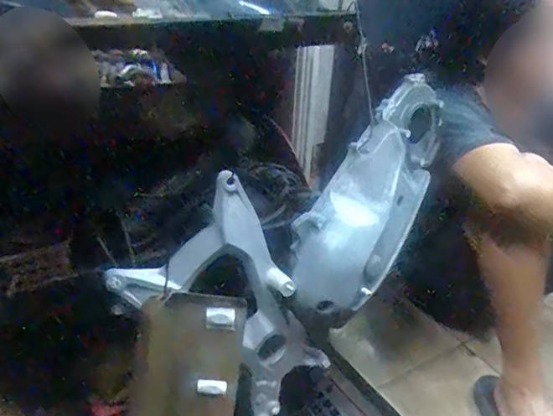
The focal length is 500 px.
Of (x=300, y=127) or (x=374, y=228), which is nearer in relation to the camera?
(x=374, y=228)

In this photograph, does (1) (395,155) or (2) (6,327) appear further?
(1) (395,155)

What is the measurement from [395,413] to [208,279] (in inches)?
20.36

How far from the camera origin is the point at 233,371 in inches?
26.28

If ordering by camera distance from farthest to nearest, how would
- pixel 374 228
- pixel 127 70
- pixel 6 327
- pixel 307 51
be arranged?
pixel 307 51, pixel 374 228, pixel 6 327, pixel 127 70

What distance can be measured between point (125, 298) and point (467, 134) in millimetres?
624

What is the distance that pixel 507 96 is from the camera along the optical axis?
3.369 ft

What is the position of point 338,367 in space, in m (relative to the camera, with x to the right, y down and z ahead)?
(0.131, 0.335, 1.052)

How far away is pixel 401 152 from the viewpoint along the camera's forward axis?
76.4 centimetres

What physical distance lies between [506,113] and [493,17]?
0.642 ft

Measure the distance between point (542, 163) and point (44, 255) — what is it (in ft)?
2.474

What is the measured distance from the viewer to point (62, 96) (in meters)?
0.485

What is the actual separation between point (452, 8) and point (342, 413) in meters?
0.822

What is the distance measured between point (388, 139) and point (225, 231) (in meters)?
0.285

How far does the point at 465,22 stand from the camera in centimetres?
101.8

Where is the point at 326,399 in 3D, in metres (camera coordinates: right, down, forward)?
(0.097, 0.371, 0.972)

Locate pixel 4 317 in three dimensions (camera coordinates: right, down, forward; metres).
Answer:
(-0.336, 0.135, 0.619)

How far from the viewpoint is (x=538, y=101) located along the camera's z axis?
40.18 inches

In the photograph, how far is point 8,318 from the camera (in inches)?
24.56

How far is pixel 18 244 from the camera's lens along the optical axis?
1.930 feet

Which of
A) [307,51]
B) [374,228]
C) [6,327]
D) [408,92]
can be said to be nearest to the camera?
[6,327]

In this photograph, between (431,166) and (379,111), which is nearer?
(379,111)

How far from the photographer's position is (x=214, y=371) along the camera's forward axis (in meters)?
0.657
